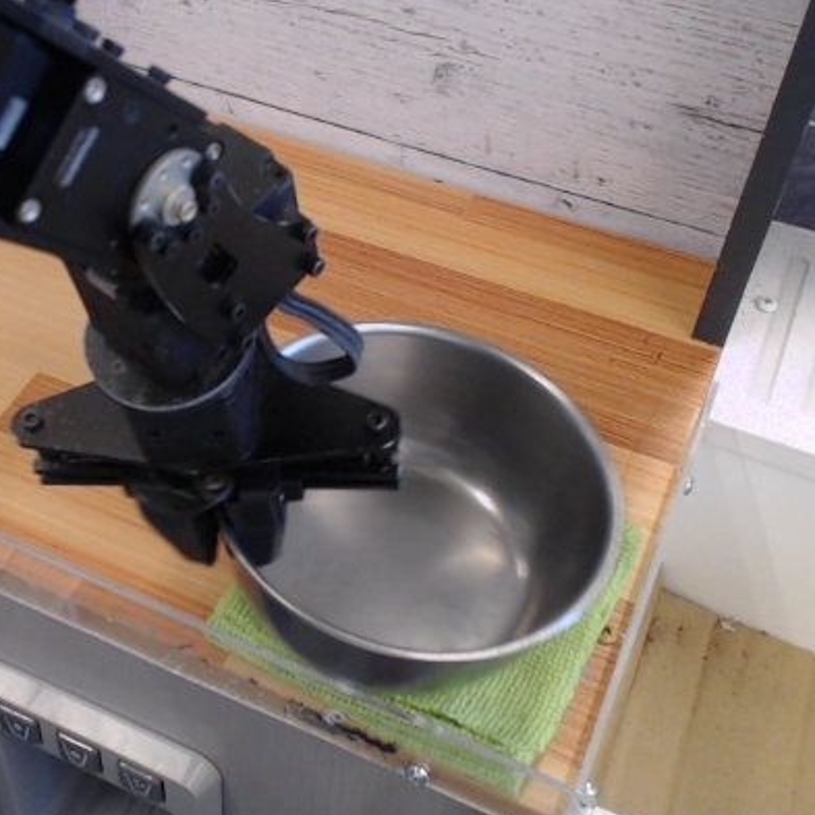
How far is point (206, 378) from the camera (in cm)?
28.1
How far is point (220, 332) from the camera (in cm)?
26.3
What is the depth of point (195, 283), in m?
0.24
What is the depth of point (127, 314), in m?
0.26
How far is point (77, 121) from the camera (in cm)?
20.0
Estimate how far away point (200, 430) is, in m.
0.31
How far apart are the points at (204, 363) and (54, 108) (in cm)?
9.5
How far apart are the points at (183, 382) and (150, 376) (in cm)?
0.9
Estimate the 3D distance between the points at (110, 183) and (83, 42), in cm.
2.9
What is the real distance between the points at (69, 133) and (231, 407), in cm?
11.2
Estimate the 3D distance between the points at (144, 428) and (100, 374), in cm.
2.7
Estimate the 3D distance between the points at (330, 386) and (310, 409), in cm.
0.8
